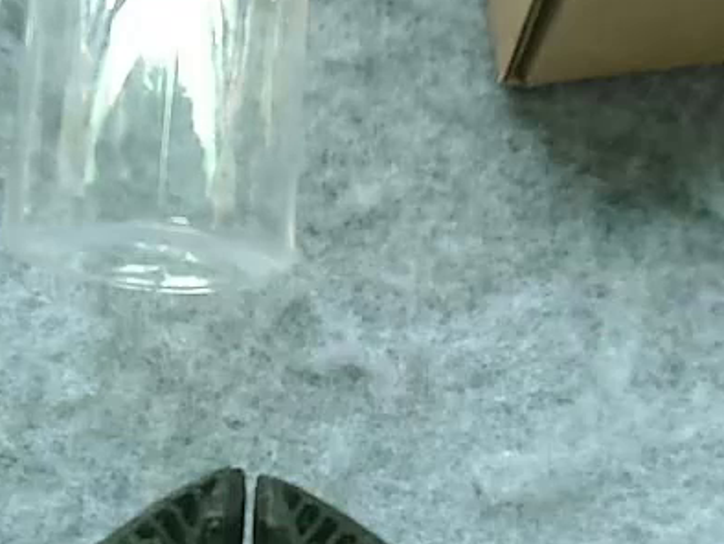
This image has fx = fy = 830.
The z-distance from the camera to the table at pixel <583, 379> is 0.141 m.
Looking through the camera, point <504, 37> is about 0.145 m away.
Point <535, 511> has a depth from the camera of 0.135 m.
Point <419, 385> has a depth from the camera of 0.140 m.
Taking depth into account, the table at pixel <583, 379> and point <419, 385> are 0.027 m apart.
